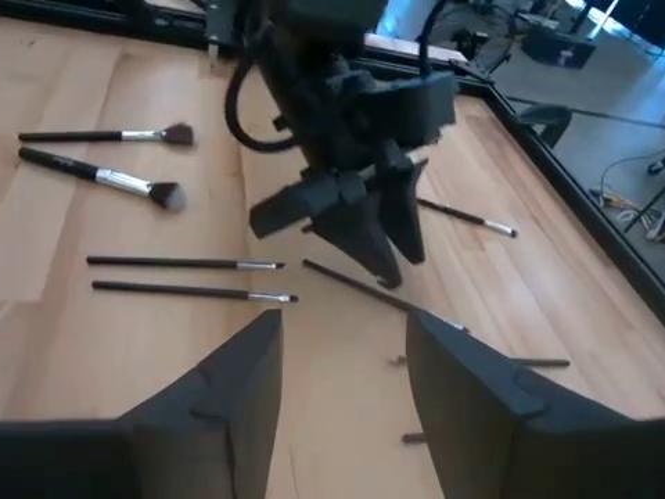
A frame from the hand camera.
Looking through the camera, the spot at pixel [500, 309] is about 390 mm away.
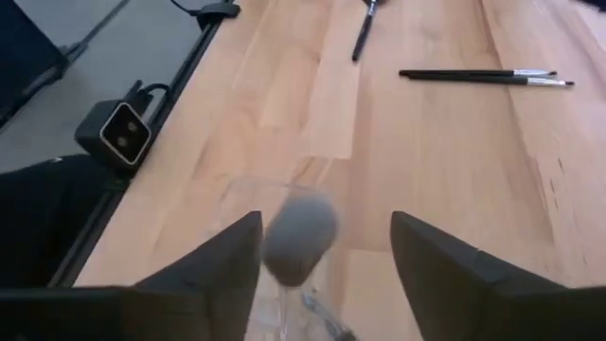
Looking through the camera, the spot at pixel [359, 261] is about 211 mm away.
